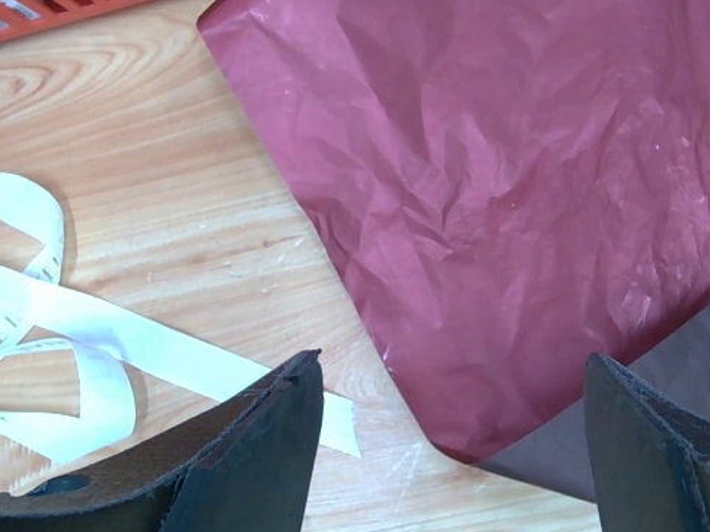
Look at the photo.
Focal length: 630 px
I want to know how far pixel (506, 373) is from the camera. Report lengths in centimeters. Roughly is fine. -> 31
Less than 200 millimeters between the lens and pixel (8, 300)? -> No
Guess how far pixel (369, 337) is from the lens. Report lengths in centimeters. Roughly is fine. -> 33
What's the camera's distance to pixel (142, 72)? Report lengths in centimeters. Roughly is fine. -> 37
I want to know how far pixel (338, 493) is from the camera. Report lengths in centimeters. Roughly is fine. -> 32
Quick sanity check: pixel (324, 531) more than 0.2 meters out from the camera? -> Yes
